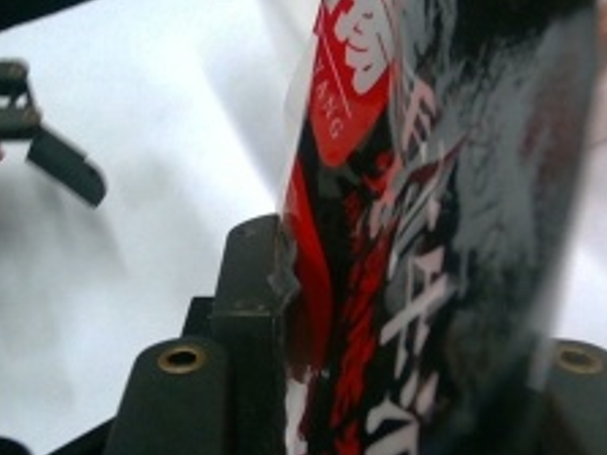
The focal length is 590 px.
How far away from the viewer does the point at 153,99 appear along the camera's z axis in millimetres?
358

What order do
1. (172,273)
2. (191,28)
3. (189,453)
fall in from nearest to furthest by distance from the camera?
(189,453) → (172,273) → (191,28)

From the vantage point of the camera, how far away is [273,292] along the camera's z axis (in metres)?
0.085

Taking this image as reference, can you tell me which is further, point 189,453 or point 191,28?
point 191,28

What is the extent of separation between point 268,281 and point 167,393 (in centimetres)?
2.5

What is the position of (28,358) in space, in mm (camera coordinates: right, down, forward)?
(-127, 60, 267)

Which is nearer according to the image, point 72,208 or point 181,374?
point 181,374

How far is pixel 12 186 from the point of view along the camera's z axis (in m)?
0.334

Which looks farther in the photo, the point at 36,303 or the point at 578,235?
the point at 36,303

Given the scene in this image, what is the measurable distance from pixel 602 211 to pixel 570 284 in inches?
1.63

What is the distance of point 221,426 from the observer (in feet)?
0.203

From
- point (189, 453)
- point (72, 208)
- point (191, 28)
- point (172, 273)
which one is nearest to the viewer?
point (189, 453)

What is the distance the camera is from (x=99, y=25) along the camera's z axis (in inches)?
16.33

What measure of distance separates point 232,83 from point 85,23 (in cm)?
14.6

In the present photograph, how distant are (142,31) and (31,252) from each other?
180 millimetres

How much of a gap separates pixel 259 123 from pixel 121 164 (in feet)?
0.266

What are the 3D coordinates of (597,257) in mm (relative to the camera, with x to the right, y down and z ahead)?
(122, 12, 247)

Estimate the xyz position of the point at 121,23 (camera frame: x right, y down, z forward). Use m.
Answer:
(-0.128, -0.144, 0.413)

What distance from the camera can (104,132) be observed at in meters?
0.348

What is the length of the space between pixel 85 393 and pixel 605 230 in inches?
9.21

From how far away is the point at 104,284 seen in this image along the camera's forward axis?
0.933 feet

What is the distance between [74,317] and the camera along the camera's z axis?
0.276 meters

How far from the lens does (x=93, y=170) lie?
27.0 cm
